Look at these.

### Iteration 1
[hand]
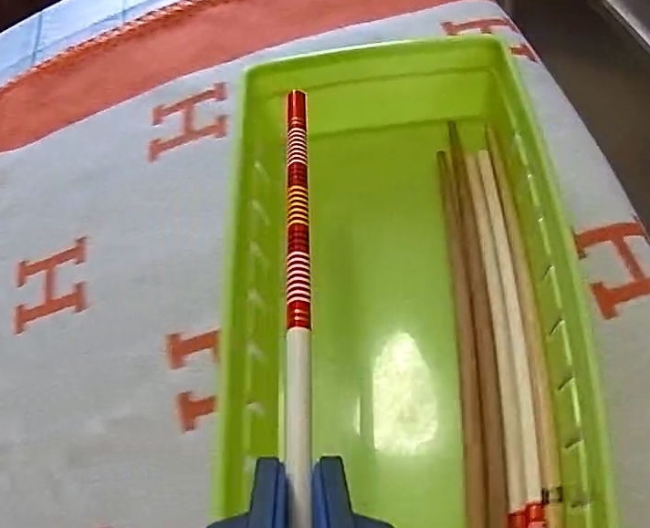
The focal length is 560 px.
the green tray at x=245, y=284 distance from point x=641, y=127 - 70 cm

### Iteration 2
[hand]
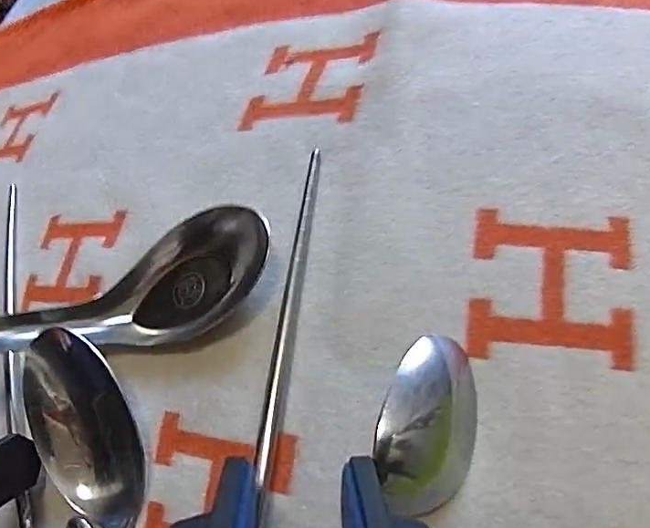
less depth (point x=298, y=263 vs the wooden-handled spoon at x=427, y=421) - the wooden-handled spoon at x=427, y=421

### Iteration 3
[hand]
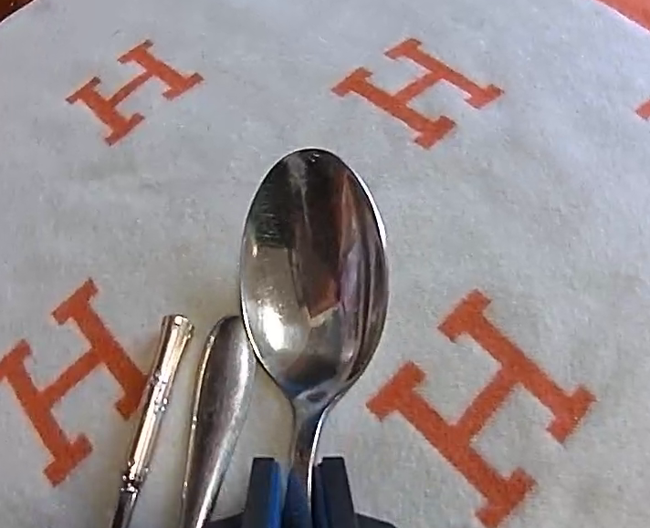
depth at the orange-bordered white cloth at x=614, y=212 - 16 cm
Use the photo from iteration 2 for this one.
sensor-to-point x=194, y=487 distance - 15 cm
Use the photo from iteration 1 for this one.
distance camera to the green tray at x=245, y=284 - 20 cm
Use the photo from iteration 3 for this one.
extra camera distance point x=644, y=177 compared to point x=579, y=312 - 2 cm
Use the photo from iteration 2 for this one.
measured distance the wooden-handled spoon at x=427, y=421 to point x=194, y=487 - 7 cm
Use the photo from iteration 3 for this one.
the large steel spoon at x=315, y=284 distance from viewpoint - 13 cm
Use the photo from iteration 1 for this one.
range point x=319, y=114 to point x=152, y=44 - 16 cm
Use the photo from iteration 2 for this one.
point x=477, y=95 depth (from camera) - 18 cm
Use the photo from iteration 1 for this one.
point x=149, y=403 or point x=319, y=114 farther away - point x=319, y=114
